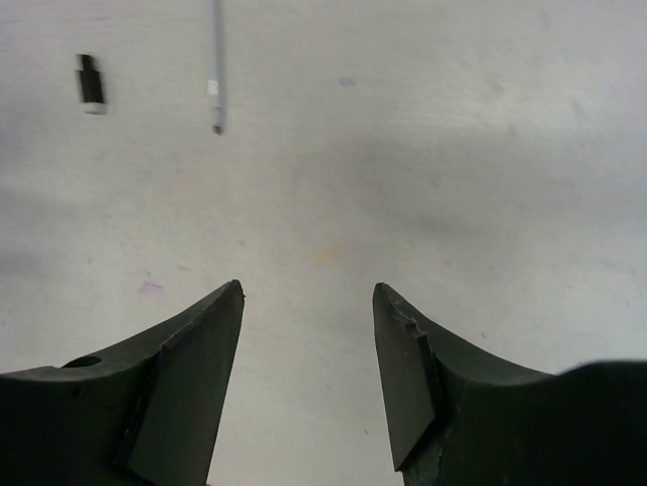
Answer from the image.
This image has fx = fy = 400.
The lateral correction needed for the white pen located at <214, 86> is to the left.
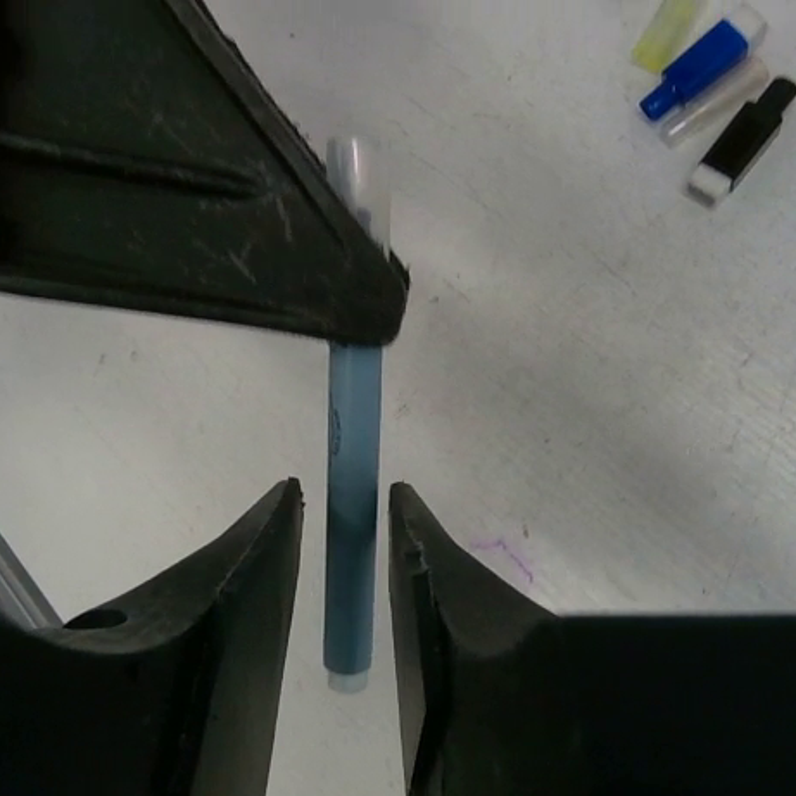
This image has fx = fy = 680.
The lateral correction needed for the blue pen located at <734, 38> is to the right.
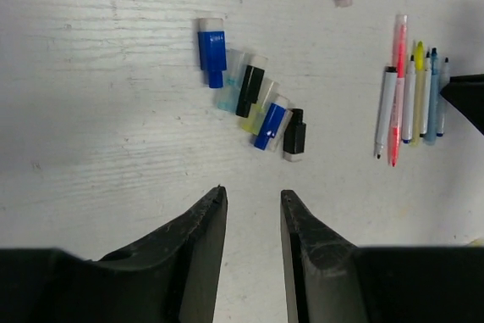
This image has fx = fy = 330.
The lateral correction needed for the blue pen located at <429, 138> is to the right.
